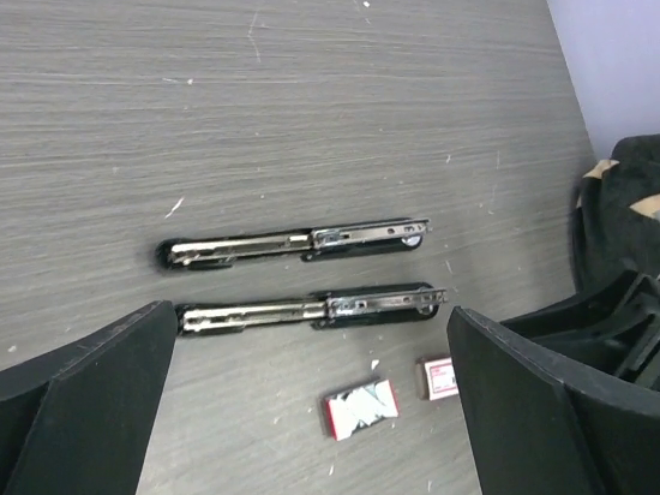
The camera's distance to the surface at (151,491) comes out to 34 centimetres.
For the surface at (107,168) versus the surface at (301,172), closer to the camera is the surface at (107,168).
Checking the surface at (173,427) against the surface at (588,273), the one with less depth is the surface at (173,427).
In camera coordinates, the surface at (511,230) has a depth of 62 centimetres.
Between the surface at (151,491) and the surface at (173,427), the distance is 5 centimetres.
